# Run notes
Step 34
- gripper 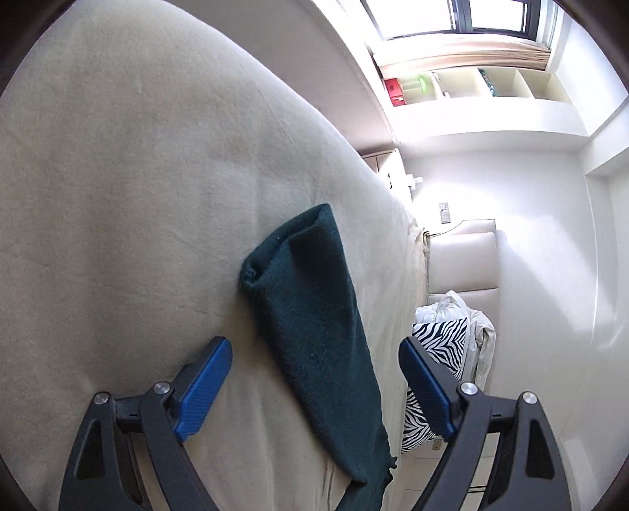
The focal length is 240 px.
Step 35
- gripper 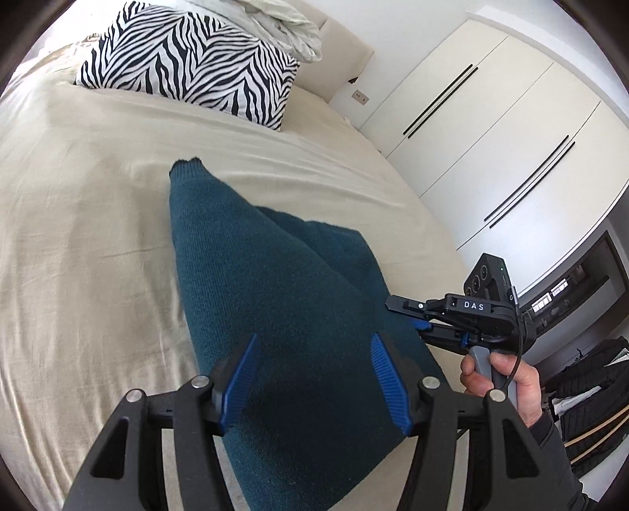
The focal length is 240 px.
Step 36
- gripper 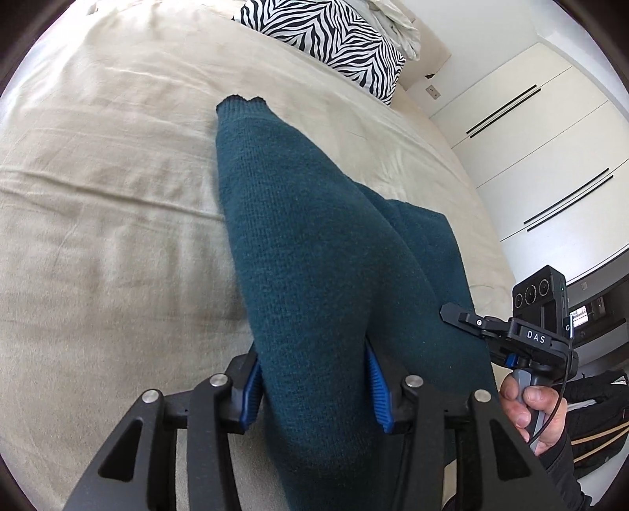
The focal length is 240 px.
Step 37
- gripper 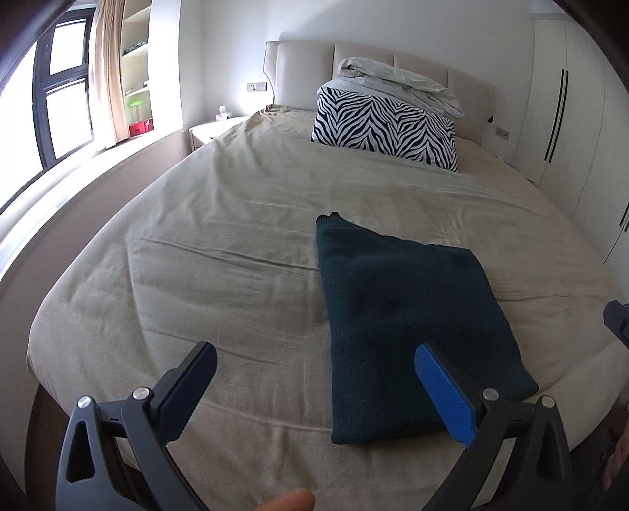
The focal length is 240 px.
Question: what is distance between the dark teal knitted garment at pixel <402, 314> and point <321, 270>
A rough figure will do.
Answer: 109 mm

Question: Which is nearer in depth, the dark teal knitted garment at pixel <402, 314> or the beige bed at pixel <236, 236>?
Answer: the dark teal knitted garment

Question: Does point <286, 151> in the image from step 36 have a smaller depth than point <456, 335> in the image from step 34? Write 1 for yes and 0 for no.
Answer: 1

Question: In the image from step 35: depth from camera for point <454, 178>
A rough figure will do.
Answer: 1511 mm

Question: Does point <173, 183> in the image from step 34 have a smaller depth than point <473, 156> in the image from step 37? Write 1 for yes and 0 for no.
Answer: 1

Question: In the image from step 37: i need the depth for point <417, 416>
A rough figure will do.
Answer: 160 mm

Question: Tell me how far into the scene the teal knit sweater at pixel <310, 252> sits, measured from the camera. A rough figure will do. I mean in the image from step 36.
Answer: 93 mm

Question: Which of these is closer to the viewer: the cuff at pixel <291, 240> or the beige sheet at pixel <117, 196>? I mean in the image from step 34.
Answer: the beige sheet

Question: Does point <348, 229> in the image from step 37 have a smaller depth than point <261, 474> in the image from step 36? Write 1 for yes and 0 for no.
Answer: 0

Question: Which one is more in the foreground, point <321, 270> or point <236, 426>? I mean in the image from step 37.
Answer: point <236, 426>

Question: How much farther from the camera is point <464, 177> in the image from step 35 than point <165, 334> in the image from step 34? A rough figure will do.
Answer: 1367 mm

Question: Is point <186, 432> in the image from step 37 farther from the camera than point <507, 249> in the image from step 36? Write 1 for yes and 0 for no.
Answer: 0

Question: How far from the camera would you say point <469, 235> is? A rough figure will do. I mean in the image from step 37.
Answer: 438 mm

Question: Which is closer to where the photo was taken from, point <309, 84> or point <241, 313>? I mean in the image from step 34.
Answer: point <241, 313>

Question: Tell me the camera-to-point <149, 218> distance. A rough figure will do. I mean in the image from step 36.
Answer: 105 mm

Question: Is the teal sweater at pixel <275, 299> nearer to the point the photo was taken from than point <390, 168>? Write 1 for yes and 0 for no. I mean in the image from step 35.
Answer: 1

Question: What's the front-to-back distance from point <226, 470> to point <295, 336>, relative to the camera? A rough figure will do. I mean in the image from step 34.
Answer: 53 mm

